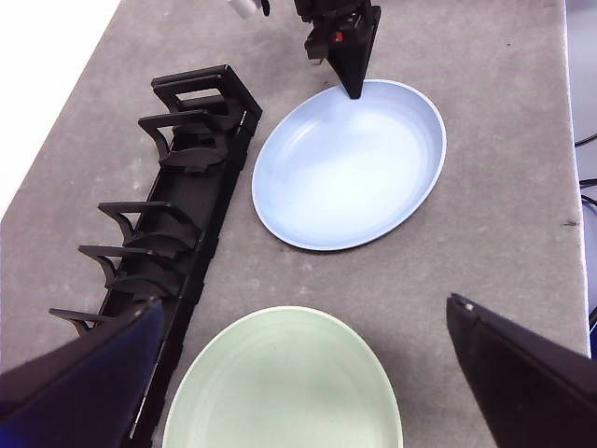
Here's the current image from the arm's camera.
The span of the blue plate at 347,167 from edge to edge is 196 mm.
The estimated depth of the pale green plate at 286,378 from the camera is 354 mm.
